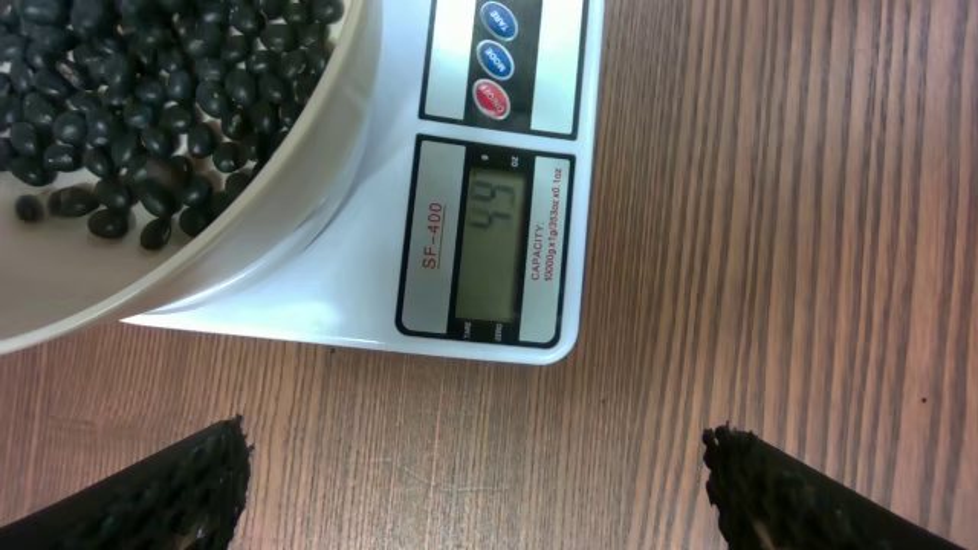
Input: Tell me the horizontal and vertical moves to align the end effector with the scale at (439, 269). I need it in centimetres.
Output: 1.7 cm to the left, then 0.2 cm up
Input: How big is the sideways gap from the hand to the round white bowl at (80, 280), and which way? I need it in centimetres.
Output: 11.3 cm to the left
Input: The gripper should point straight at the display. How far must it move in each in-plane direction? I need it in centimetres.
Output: 0.1 cm to the right, then 0.2 cm up
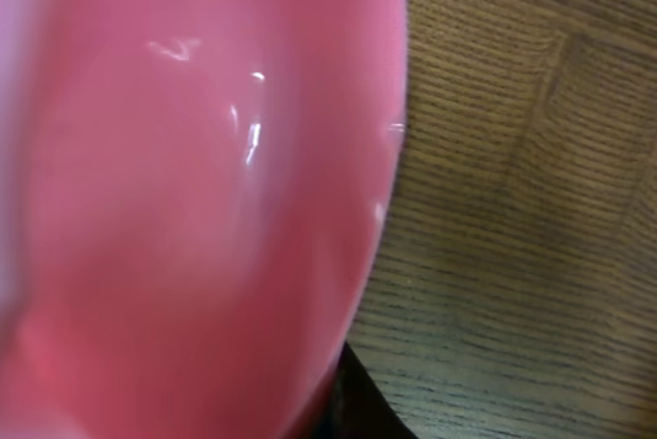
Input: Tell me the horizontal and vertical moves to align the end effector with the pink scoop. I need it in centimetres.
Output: 3.1 cm to the left, then 5.1 cm up
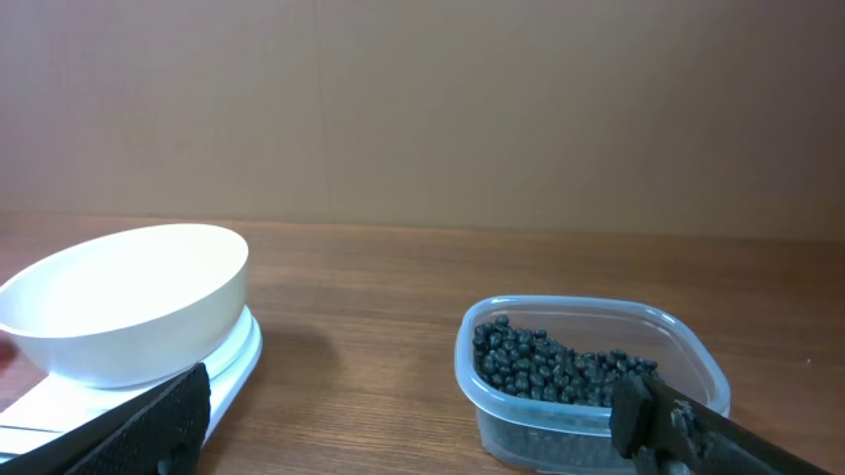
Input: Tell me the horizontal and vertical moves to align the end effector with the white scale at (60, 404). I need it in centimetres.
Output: 26.0 cm to the left, then 16.7 cm down
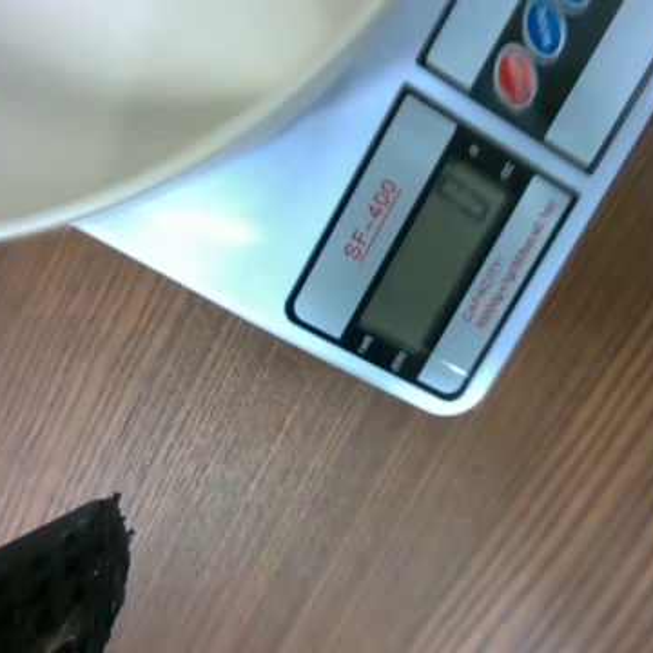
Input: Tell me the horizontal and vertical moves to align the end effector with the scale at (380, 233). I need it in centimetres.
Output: 0.9 cm to the left, then 2.7 cm up
